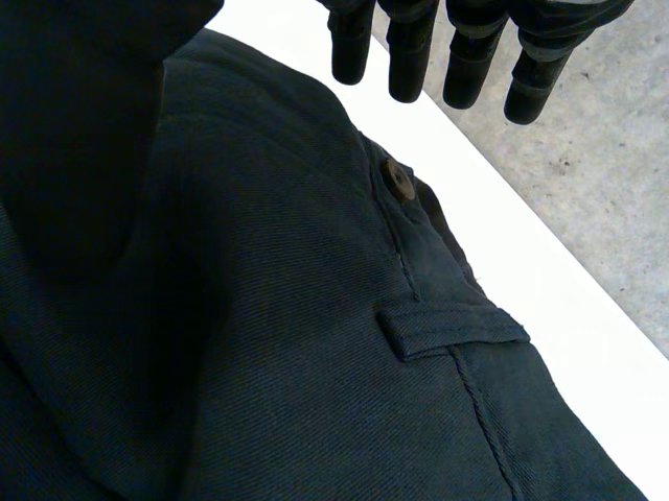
**Checking: how far is point (596, 74) from my camera right now?**
534 millimeters

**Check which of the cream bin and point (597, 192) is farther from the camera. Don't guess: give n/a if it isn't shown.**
n/a

**Compute the depth of point (478, 123) in camera coordinates.**
635 millimeters

